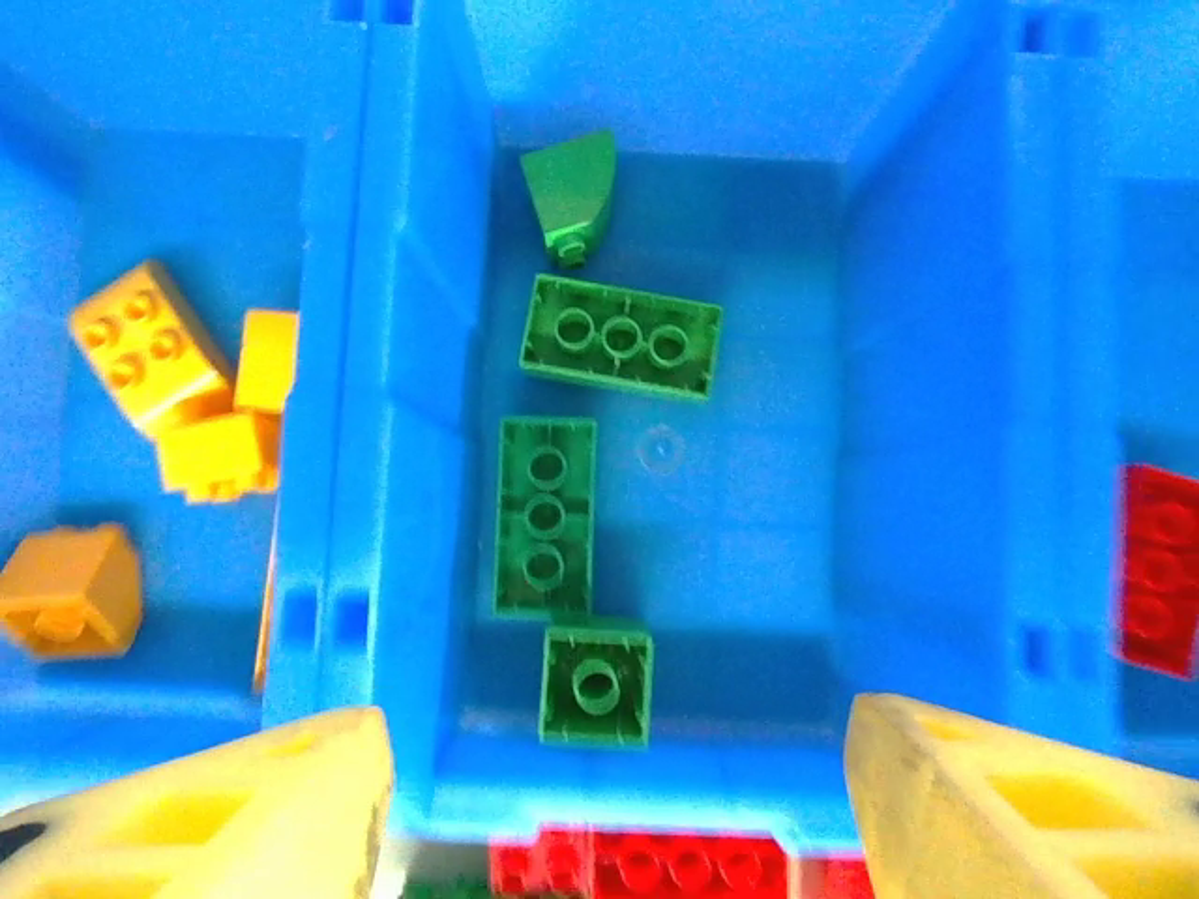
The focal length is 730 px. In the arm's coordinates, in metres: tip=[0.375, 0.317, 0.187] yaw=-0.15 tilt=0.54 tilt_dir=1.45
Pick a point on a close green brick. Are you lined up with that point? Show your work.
Close green brick: pixel (596, 669)
Going straight down, the gripper lands at: (625, 614)
Offset right in the image ≈ -0.008 m
Offset up in the image ≈ -0.014 m
Image right, in the arm's axes = (cos(yaw), sin(yaw)) = (cos(-0.15), sin(-0.15)) = (0.989, -0.149)
Image up, in the arm's axes = (-sin(yaw), cos(yaw)) = (0.149, 0.989)
Move = offset right * image right + offset up * image up = -0.008 * (0.989, -0.149) + (-0.014) * (0.149, 0.989) = (-0.010, -0.013) m
New position = tip + move = (0.375, 0.317) + (-0.010, -0.013) = (0.365, 0.304) m
Length of the move = sqrt((-0.010)^2 + (-0.013)^2) = 0.016 m
Lined up (within 0.02 m)? 0.016 < 0.02, so yes
